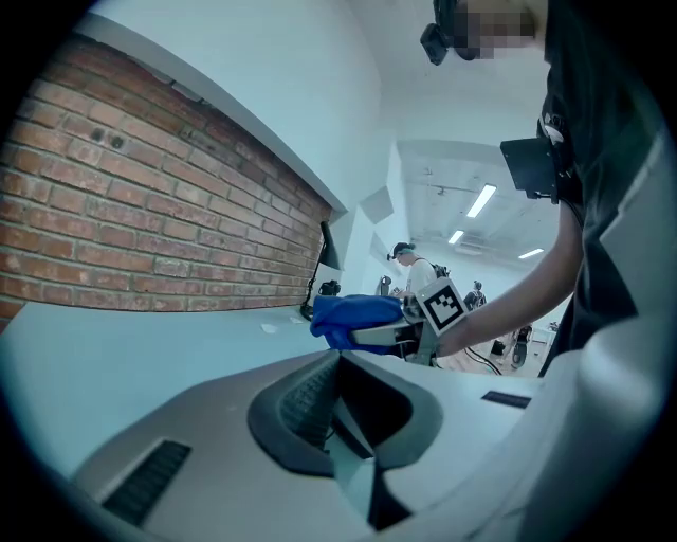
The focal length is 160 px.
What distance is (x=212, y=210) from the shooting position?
1.444ft

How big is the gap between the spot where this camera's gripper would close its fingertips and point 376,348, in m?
0.15

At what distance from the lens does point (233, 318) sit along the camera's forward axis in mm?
517

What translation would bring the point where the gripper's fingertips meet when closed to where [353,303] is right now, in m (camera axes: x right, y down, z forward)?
(0.016, -0.002, 0.129)

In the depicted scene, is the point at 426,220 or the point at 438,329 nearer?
the point at 438,329

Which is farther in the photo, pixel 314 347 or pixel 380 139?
pixel 380 139

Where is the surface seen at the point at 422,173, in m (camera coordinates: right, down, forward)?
(1.541, -1.775, 2.468)

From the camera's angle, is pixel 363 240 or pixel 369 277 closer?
pixel 363 240

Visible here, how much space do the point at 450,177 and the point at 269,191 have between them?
3.17 m

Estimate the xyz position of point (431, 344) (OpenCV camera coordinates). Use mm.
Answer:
(145, 117, 216)

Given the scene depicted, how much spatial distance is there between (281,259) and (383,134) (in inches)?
49.09

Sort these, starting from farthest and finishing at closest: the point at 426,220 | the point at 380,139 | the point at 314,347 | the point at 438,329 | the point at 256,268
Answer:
the point at 426,220 → the point at 380,139 → the point at 256,268 → the point at 314,347 → the point at 438,329

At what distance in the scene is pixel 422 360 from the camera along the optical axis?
22.5cm

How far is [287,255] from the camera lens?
2.643ft

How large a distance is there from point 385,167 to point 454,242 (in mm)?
4958

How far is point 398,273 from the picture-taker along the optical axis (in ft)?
12.46

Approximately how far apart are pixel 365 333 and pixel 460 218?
15.480 ft

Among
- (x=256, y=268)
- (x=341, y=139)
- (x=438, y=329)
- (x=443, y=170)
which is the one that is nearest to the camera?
(x=438, y=329)

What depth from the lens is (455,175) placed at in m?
2.21

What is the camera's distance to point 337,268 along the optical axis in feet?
2.49

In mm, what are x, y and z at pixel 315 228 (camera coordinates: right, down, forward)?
(-140, -258, 965)

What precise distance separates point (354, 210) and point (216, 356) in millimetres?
1017

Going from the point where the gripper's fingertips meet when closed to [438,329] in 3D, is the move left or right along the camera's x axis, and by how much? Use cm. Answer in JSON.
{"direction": "right", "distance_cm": 13.8}

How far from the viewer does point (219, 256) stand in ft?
1.64

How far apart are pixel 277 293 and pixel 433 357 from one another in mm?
741

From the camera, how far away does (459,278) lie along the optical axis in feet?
15.00

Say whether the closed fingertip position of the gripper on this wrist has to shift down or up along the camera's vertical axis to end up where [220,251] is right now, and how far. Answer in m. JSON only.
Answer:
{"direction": "up", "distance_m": 0.120}
